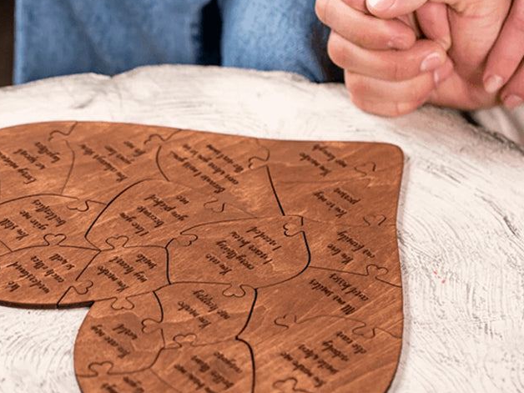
the point at (x=518, y=318)–the separate puzzle piece near (x=158, y=214) distance (inches) = 6.6
range to the separate puzzle piece near (x=158, y=214) (inches) = 22.1
which nearer the point at (x=323, y=282) or the point at (x=444, y=60) = point at (x=323, y=282)
range to the wooden heart puzzle near (x=181, y=264) (inches) = 21.2
the point at (x=78, y=360) depth (inches) = 19.7
the point at (x=518, y=318) depth from viewpoint (inches) = 20.8
Euclidean distance the point at (x=78, y=360) to the wooden heart puzzle near (x=181, y=264) (inches) = 2.7
